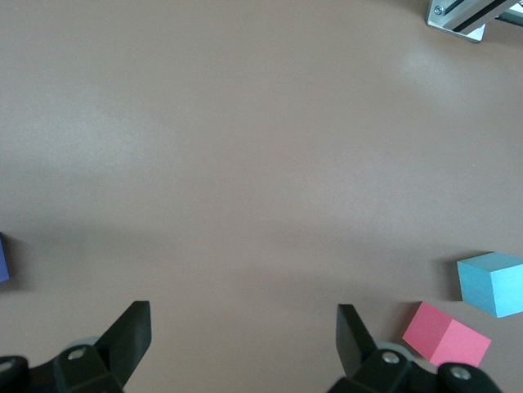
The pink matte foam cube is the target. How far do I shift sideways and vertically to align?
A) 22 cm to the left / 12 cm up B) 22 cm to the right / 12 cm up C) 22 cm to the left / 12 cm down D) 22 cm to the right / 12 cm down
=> D
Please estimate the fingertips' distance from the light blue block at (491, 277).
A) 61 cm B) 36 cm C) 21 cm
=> B
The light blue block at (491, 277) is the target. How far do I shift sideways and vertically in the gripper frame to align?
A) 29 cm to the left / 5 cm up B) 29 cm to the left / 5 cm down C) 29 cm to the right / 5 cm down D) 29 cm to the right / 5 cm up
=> C
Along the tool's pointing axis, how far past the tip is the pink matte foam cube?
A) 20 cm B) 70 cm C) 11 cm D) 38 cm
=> A
